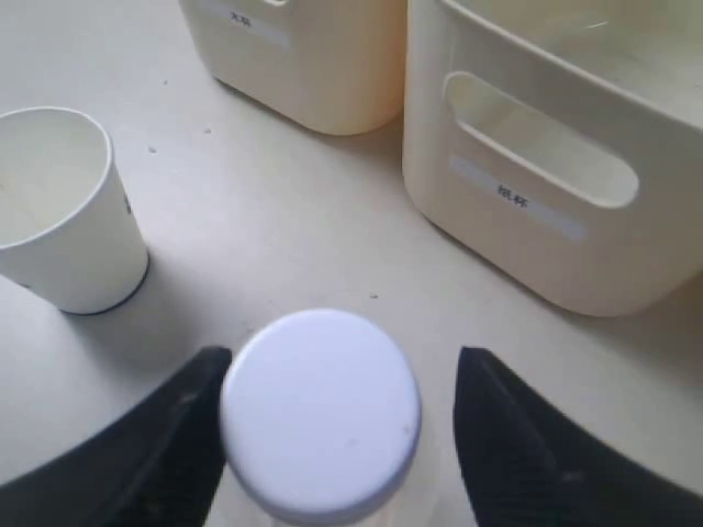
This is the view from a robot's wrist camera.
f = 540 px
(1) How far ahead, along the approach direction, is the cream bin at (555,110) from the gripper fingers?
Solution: 8.4 cm
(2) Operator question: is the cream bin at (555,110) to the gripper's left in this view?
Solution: No
